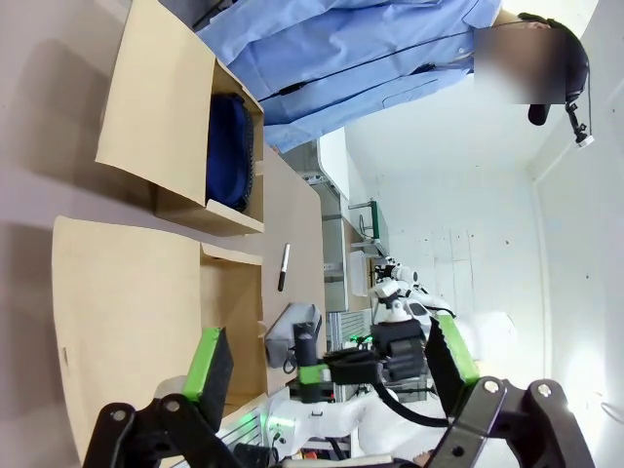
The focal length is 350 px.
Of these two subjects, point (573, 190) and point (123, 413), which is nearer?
point (123, 413)

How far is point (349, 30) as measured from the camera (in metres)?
0.652

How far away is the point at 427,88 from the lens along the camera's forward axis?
0.782 metres

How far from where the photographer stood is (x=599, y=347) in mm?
2208

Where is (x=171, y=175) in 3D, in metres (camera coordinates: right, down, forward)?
(-0.154, -0.070, 0.362)

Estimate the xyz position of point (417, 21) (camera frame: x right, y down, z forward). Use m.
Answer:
(0.224, -0.459, 0.627)

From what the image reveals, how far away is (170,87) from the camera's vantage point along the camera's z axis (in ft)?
1.177

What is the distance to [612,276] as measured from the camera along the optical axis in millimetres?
2106

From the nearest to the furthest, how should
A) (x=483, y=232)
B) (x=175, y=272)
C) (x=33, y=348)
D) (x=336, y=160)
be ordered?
(x=33, y=348) → (x=175, y=272) → (x=336, y=160) → (x=483, y=232)

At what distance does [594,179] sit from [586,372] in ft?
5.682

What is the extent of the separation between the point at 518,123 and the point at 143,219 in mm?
3514

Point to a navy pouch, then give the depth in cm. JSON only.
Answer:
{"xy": [229, 150], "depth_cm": 56.6}

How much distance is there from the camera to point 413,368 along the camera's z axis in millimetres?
460

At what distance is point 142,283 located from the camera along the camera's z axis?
0.317m

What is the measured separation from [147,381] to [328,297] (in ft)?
6.120

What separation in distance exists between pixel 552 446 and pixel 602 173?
323.5 cm

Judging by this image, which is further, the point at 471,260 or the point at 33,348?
the point at 471,260

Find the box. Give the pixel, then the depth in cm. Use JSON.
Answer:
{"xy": [148, 101], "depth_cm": 32.0}

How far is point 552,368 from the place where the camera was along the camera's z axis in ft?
9.923
